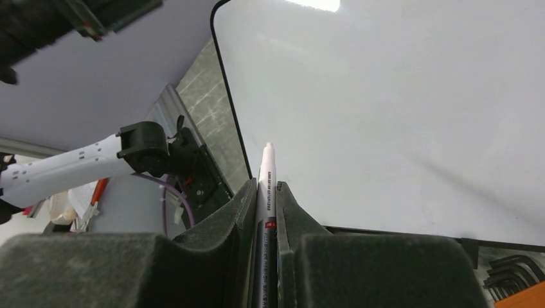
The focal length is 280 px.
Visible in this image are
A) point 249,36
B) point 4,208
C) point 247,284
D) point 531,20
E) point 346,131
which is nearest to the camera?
point 247,284

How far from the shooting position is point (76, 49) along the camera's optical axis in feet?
2.00

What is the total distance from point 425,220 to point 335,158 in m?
0.11

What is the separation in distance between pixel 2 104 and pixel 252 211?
2.547ft

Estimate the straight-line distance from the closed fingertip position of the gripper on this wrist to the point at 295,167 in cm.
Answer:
19.7

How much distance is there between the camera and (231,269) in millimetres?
71

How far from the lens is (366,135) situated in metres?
0.28

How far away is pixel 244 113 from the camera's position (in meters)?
0.36

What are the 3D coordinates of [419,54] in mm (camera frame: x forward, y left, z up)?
(235, -121, 83)

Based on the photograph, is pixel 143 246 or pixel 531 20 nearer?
pixel 143 246

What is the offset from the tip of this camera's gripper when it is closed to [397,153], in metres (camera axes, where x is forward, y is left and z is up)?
(0.121, -0.122, 0.018)

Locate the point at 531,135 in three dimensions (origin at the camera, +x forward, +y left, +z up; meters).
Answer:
(0.209, -0.193, 0.013)

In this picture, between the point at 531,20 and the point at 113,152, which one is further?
the point at 113,152

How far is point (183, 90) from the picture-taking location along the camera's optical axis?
71.7 centimetres

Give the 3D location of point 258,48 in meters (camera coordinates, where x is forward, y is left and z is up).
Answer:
(0.324, 0.023, 0.122)

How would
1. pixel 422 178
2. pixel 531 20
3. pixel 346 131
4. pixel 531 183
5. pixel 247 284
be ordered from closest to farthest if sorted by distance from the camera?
pixel 247 284 < pixel 531 20 < pixel 531 183 < pixel 422 178 < pixel 346 131

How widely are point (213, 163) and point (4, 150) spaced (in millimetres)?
541

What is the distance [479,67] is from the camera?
0.705 feet

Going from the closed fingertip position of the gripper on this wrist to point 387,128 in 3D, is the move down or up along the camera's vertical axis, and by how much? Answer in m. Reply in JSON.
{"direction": "up", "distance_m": 0.042}

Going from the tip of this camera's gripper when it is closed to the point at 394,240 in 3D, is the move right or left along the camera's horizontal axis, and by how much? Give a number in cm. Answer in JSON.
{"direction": "right", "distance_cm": 2.0}

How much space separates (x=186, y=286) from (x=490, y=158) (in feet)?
0.87

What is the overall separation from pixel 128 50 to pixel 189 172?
34.8cm

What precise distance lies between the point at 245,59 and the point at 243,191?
0.824 ft

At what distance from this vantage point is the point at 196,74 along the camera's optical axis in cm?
69.8

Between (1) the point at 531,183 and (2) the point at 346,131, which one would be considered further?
(2) the point at 346,131

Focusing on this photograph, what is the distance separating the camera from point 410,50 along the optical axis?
238mm

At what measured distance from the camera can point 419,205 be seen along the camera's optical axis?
0.894ft
